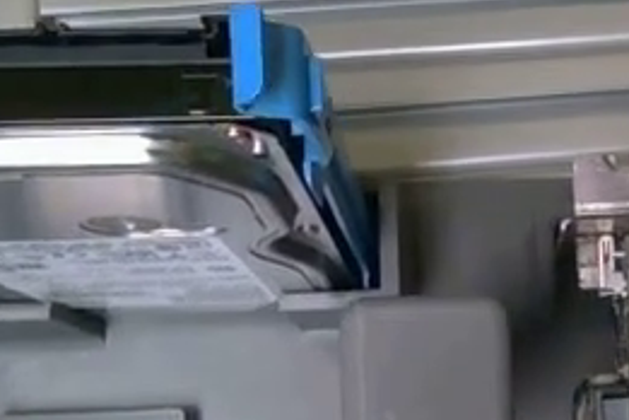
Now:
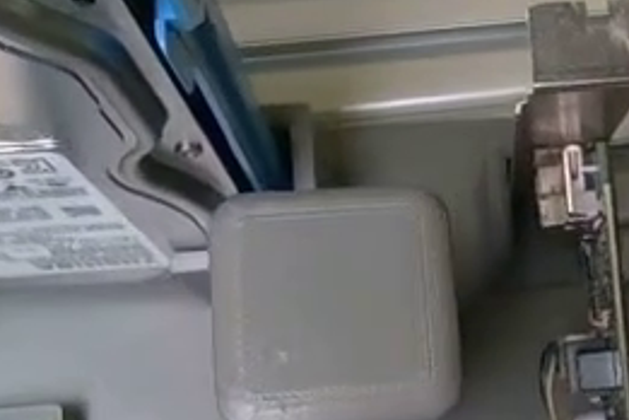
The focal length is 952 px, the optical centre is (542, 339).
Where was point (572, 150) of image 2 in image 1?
[606, 240]
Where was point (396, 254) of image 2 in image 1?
[472, 347]
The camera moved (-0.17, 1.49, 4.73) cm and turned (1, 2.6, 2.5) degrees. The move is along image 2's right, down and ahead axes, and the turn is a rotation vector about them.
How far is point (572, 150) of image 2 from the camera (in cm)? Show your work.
In image 1: (606, 240)
Lens distortion: small
Corrected for the turn = (606, 240) rotated by (-1, -2.6, -2.5) degrees = (559, 255)
Shift in y = 255 − 150 = 105 px
Pixels from centre = 255 − 339 = -84 px
Depth = (focal length × move down − pixels from centre × move ahead) ÷ shift = (952 × 1.49 − (-84) × 4.73) ÷ 105 = (1418.48 − (-397.32)) ÷ 105 = 1815.8 ÷ 105 = 17.3 cm
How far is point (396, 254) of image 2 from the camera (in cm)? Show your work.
In image 1: (472, 347)
Lens distortion: small
Corrected for the turn = (472, 347) rotated by (-1, -2.6, -2.5) degrees = (429, 368)
Shift in y = 368 − 254 = 114 px
Pixels from centre = 368 − 339 = 29 px
Depth = (focal length × move down − pixels from centre × move ahead) ÷ shift = (952 × 1.49 − 29 × 4.73) ÷ 114 = (1418.48 − 137.17) ÷ 114 = 1281.31 ÷ 114 = 11.2 cm
